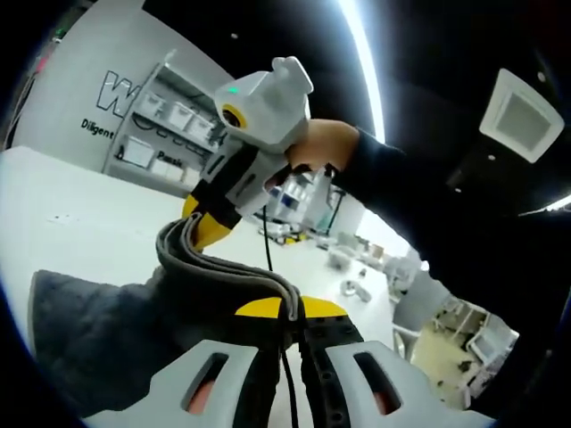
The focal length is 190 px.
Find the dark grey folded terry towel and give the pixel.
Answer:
(116, 329)

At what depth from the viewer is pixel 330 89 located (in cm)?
236.3

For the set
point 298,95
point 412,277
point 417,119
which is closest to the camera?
point 298,95

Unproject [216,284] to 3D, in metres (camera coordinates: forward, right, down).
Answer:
(0.116, -0.049, 0.048)

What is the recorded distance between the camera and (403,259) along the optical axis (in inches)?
168.79

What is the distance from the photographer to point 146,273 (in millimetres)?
242

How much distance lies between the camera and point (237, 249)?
0.629 metres

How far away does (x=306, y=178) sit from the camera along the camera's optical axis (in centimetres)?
456.4

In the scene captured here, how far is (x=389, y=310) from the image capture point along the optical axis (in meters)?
0.574

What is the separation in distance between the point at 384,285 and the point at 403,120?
8.643 feet

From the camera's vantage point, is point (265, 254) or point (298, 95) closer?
point (298, 95)

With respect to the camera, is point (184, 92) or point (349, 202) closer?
point (184, 92)

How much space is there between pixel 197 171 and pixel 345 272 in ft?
7.699

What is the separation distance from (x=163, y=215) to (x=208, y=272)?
0.591 meters

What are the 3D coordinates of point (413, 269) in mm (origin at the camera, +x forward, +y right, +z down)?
(4189, 3406, 1526)

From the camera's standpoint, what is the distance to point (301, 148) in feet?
0.601

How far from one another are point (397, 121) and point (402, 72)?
1100 mm

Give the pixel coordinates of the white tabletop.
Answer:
(63,222)

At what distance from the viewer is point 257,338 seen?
0.201ft
